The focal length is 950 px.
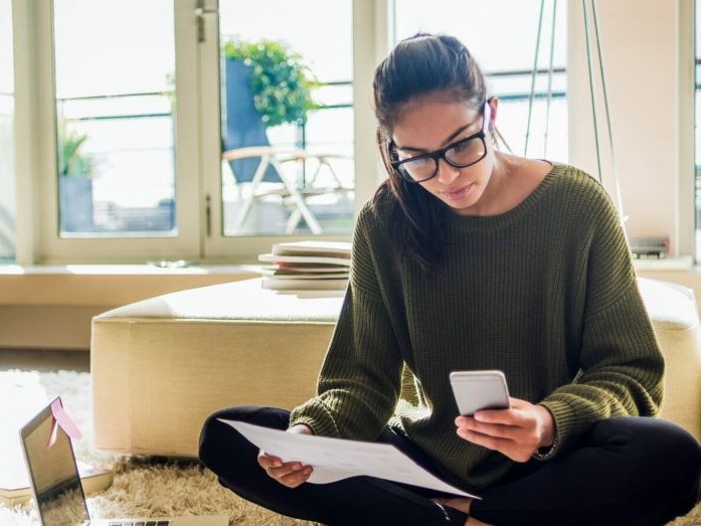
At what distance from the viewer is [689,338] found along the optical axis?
1.77 m

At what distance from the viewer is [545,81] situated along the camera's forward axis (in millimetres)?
4023

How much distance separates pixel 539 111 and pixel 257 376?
8.36 feet

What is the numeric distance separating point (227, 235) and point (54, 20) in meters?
1.35

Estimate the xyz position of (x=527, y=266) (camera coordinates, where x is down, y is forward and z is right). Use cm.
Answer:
(0, 138, 25)

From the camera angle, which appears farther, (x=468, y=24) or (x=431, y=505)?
(x=468, y=24)

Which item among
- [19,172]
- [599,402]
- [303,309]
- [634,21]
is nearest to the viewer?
[599,402]

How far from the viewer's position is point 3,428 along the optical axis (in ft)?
7.92

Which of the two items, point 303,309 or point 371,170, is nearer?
point 303,309

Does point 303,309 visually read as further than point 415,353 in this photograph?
Yes

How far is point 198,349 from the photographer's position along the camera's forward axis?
195cm

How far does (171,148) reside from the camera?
4.41m

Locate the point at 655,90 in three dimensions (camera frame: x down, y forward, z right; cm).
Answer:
(-65, 366, 113)

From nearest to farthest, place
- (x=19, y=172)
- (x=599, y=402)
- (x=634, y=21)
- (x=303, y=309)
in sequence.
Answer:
(x=599, y=402) < (x=303, y=309) < (x=634, y=21) < (x=19, y=172)

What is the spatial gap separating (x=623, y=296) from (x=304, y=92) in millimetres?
3096

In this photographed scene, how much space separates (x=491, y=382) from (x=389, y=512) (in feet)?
1.23

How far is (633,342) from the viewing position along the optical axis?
1307mm

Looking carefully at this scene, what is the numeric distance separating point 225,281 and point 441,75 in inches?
99.8

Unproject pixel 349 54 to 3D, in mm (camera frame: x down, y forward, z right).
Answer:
(-913, 4185, -6)

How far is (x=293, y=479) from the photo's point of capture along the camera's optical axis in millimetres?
1216

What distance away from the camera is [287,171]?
4.34m

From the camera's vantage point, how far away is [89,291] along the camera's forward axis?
12.7 ft

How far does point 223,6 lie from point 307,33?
0.41m
